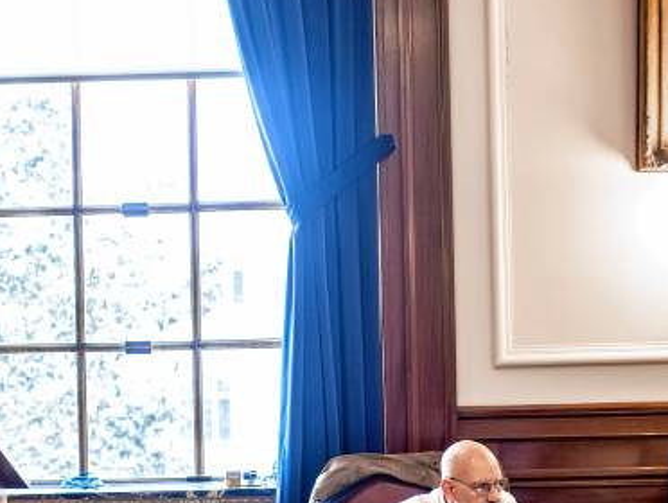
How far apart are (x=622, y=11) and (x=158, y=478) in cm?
243

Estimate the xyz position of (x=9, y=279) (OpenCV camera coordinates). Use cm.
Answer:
(-122, 11, 543)

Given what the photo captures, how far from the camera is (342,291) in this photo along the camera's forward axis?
16.6ft

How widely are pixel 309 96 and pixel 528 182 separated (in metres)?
0.84

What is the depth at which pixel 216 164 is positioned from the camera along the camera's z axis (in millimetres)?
5408

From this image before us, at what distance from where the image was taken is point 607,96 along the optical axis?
16.4 feet

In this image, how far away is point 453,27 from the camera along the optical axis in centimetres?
503

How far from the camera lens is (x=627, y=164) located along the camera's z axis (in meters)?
5.01

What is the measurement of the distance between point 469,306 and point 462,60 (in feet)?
2.89

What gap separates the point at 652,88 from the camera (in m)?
4.92

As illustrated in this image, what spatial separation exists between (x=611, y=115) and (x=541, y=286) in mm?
663

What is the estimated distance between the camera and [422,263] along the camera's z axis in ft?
16.3

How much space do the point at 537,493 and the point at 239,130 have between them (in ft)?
5.80

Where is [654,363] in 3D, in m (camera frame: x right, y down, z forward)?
(1.15, 0.40, 4.97)

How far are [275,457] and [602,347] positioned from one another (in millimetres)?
1314

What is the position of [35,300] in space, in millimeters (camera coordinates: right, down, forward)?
(-1129, 188, 5419)

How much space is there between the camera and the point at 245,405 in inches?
211

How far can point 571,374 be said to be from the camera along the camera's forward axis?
4982mm
